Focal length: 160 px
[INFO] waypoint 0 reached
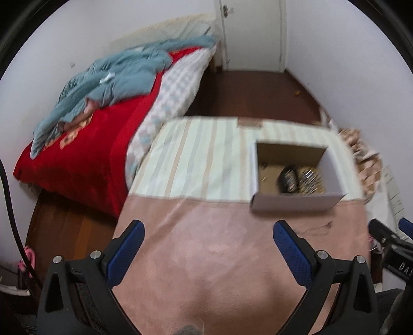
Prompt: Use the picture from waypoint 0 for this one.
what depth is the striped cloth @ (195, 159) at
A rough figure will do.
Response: Close to 0.38 meters.

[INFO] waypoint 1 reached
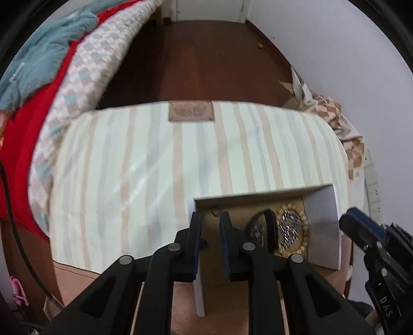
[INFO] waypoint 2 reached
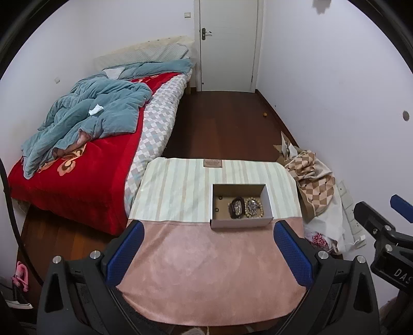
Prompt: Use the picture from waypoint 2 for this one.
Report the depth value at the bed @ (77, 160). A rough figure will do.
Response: It's roughly 0.58 meters from the lens.

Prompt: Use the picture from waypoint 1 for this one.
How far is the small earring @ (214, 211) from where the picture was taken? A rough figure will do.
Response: Close to 0.20 meters.

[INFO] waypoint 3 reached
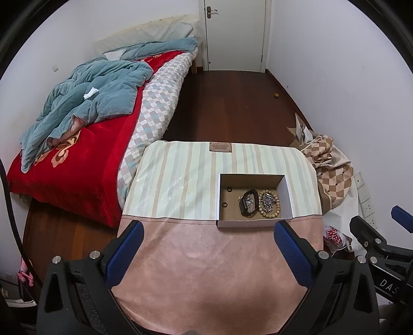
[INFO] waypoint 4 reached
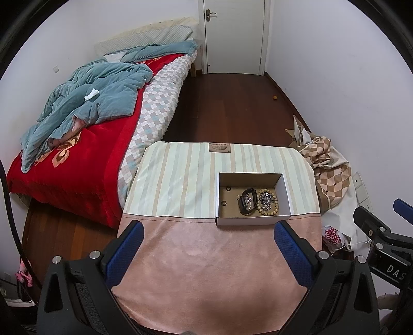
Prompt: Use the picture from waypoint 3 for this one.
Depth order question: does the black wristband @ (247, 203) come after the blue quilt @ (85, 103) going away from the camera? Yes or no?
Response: No.

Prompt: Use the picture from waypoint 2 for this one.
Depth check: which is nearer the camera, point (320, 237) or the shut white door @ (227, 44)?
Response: The closer one is point (320, 237).

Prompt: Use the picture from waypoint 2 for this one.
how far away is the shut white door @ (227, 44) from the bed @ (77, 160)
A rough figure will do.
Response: 2.25 meters

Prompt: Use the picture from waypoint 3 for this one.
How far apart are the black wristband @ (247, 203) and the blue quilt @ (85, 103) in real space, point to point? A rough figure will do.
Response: My estimate is 0.87 meters.

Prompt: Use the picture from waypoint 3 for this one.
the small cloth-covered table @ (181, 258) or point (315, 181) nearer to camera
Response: Going with the small cloth-covered table @ (181, 258).

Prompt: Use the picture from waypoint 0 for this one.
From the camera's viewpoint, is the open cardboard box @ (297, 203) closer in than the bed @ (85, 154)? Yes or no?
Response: Yes.

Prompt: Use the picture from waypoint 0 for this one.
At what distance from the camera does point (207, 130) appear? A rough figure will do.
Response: About 0.44 meters from the camera.

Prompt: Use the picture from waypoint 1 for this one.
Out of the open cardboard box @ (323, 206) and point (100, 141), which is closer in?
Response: It's the open cardboard box @ (323, 206).

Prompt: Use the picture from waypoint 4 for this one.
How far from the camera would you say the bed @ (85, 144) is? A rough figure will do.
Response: Looks like 0.52 meters.

